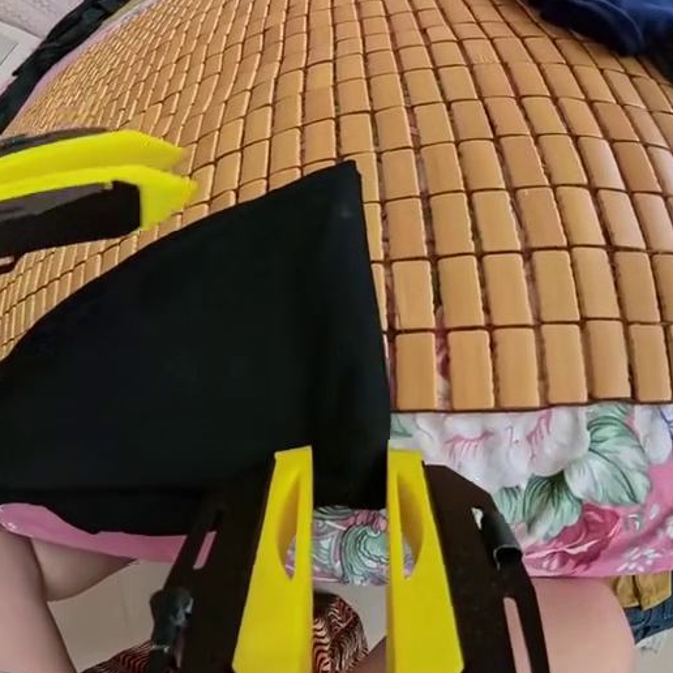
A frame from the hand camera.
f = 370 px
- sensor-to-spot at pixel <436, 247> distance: 20.1 cm
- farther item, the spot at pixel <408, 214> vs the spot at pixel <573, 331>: The spot at pixel <408, 214>
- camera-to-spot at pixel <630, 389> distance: 15.0 cm
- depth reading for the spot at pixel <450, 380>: 18.0 cm
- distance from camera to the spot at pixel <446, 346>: 18.6 cm
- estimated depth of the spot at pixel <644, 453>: 14.1 cm
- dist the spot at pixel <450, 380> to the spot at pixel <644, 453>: 11.2 cm
